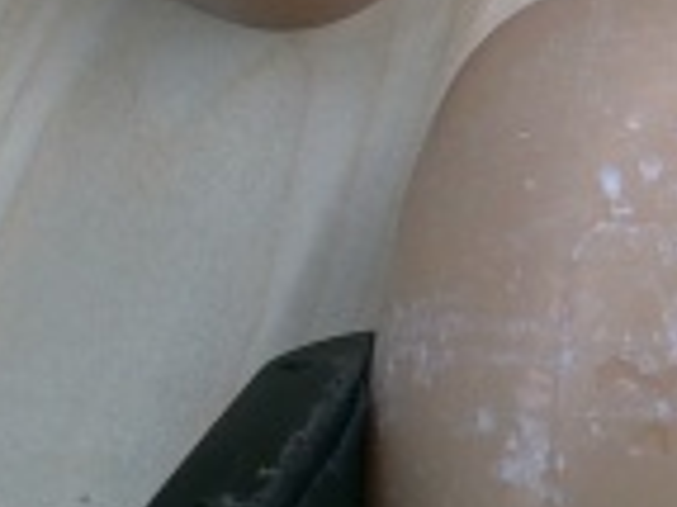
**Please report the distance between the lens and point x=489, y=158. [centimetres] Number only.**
8.1

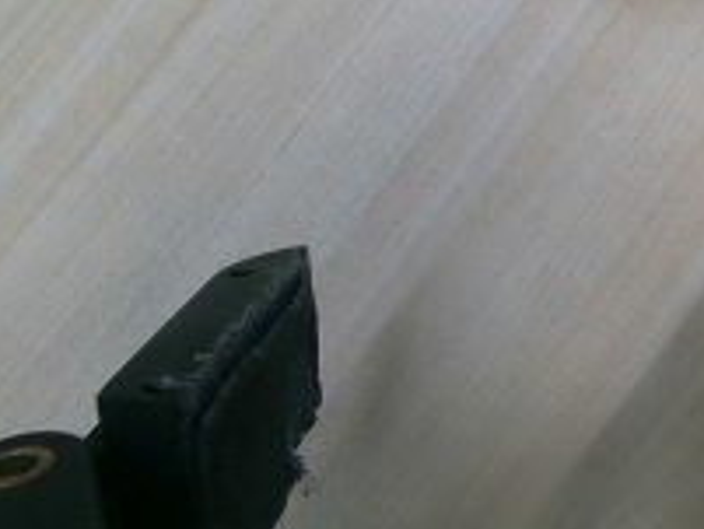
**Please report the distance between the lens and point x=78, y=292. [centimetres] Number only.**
13.7

